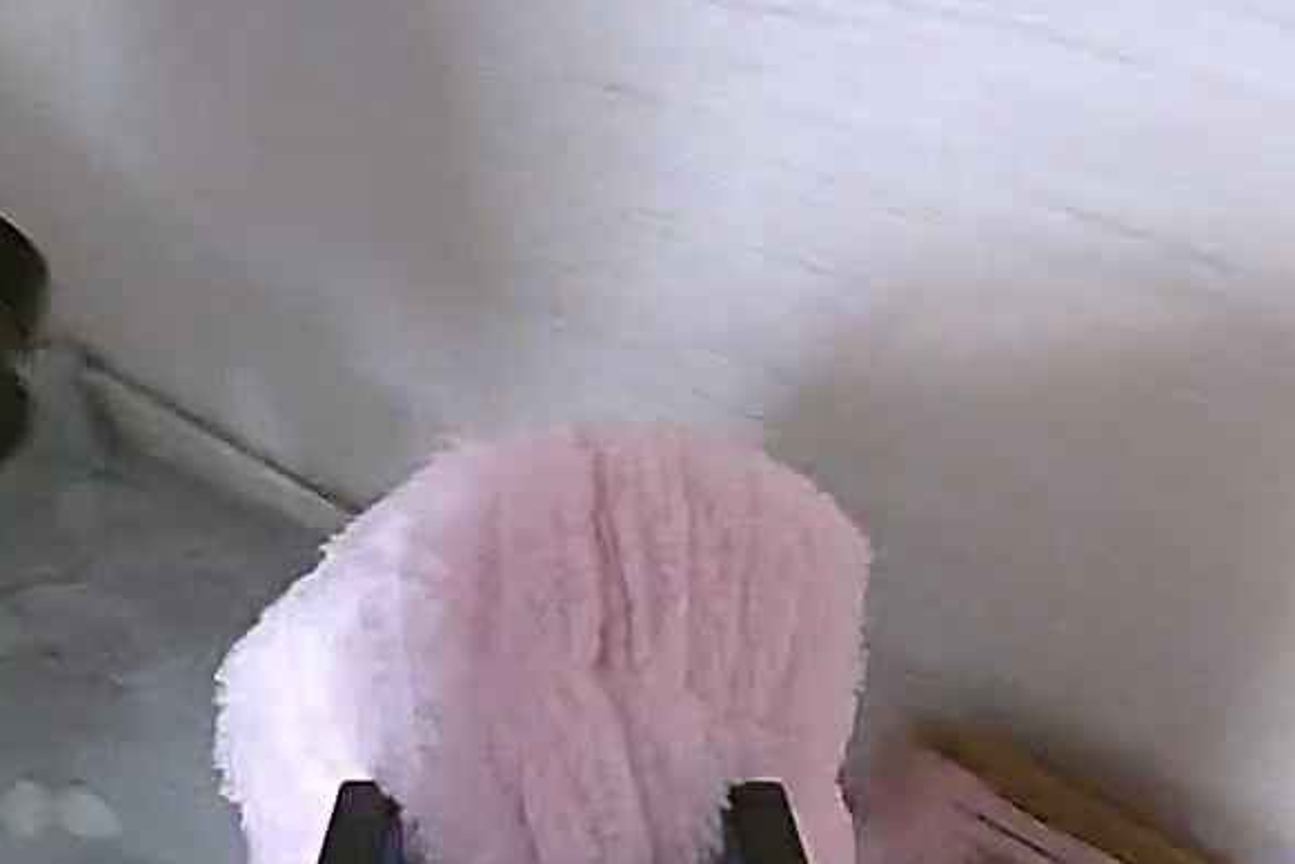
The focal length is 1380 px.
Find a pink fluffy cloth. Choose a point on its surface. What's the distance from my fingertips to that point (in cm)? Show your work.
Where the fingertips would meet: pixel (564, 845), depth ≈ 12.9 cm
Pink fluffy cloth: pixel (555, 644), depth ≈ 12.6 cm
Forward = object depth - fingertip depth = 12.6 - 12.9 = -0.3 cm
Right of the fingertips ≈ -0.1 cm
Down from the fingertips ≈ -2.0 cm
Distance = √(forward² + right² + down²) = √((-0.3)² + (-0.1)² + (-2.0)²) = 2.0 cm
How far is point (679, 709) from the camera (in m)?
0.126
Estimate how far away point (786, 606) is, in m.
0.133
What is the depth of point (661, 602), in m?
0.130
